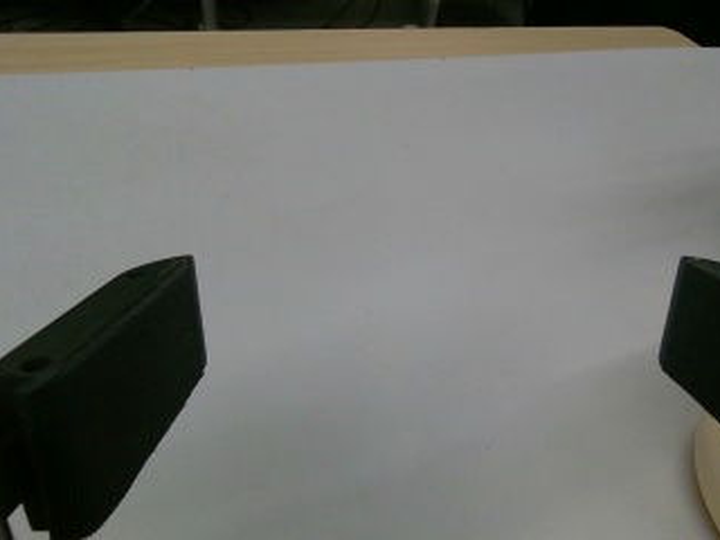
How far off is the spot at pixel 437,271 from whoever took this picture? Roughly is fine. I'd estimate 0.25 meters.
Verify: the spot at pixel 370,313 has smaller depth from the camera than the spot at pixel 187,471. No
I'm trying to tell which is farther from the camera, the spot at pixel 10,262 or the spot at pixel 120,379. It's the spot at pixel 10,262.
